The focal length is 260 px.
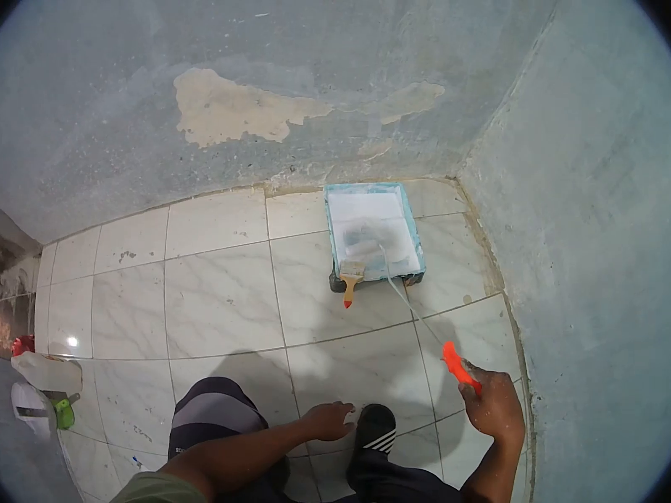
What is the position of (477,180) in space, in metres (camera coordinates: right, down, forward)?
(0.583, -0.294, 0.925)

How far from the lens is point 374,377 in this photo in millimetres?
701

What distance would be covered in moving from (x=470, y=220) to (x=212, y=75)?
1013mm

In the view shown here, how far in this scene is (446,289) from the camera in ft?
2.690

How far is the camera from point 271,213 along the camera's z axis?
0.874 meters

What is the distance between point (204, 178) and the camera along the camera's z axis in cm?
81.8

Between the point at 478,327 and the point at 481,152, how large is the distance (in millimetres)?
671

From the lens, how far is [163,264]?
0.777m

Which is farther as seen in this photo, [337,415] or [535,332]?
[535,332]

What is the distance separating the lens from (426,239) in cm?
88.5

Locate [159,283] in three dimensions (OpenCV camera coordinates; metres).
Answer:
(-0.615, 0.110, 0.755)

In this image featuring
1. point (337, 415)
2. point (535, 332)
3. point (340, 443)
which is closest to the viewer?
point (337, 415)

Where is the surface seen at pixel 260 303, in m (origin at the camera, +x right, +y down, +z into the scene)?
(-0.226, 0.158, 0.757)

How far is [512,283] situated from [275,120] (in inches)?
39.03

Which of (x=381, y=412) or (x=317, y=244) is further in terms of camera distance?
(x=317, y=244)

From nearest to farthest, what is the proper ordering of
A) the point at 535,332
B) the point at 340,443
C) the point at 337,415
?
the point at 337,415
the point at 340,443
the point at 535,332

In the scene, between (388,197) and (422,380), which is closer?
(422,380)

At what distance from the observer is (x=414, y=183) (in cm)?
97.7

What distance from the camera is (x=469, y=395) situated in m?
0.315

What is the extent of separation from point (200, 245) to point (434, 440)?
1.023 metres

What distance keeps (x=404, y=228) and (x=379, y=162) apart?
0.282 metres

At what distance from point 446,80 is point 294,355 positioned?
938 millimetres

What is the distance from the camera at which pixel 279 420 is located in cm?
62.6
